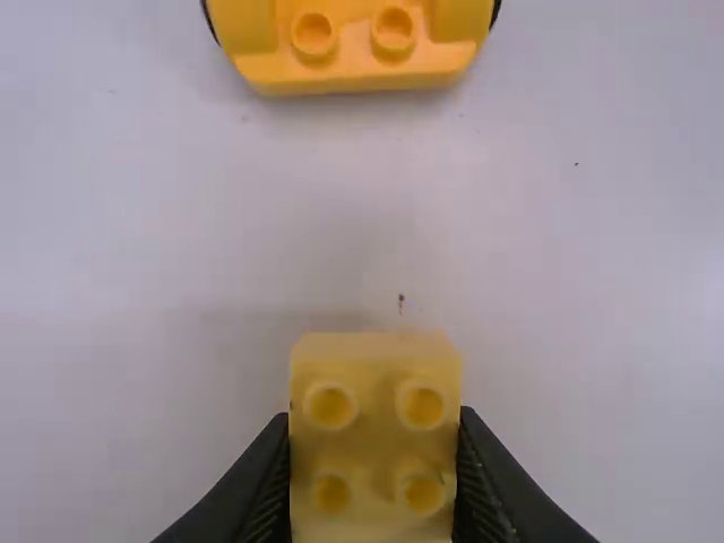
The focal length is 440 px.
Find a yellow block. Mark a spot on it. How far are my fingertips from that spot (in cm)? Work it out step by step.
Where the fingertips would meet: pixel (374, 436), depth ≈ 9.5 cm
Yellow block: pixel (376, 396), depth ≈ 8.0 cm
Forward = object depth − fingertip depth = 8.0 − 9.5 = -1.5 cm
Right of the fingertips ≈ 0.0 cm
Down from the fingertips ≈ -1.3 cm
Straight-line distance = √(forward² + right² + down²) = √((-1.5)² + 0.0² + (-1.3)²) = 2.0 cm
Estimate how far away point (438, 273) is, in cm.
11.5
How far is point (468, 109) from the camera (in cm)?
11.2
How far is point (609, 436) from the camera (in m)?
0.119
